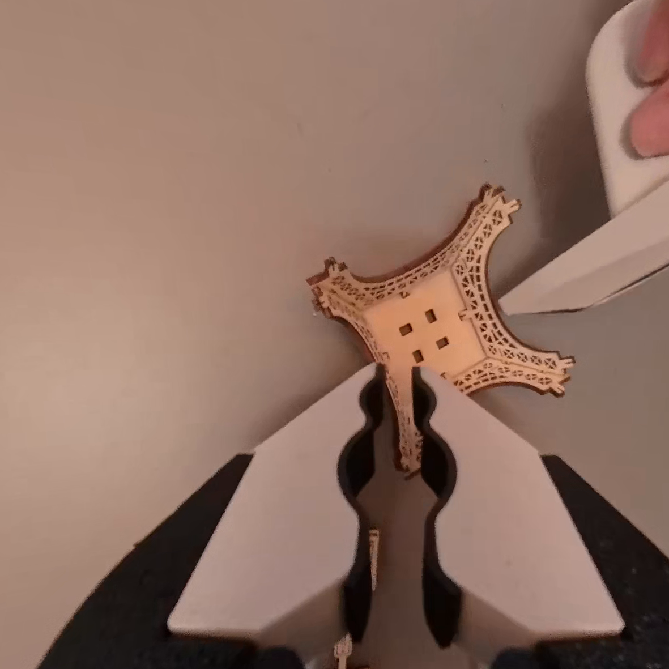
The camera depth at the spot at <375, 102> is 17.0 centimetres.
The spot at <599, 22> lies at roughly 18.6 centimetres from the camera.
Looking through the camera, the spot at <23, 480> is about 14.7 centimetres away.
The spot at <373, 309> is at a depth of 16.1 centimetres.
The segment joining the spot at <23, 480> and the spot at <599, 22> has a length of 25.7 centimetres.
The spot at <373, 309> lies at a distance from the spot at <77, 570> of about 12.8 centimetres.
The spot at <72, 41> lies at roughly 15.5 centimetres from the camera.
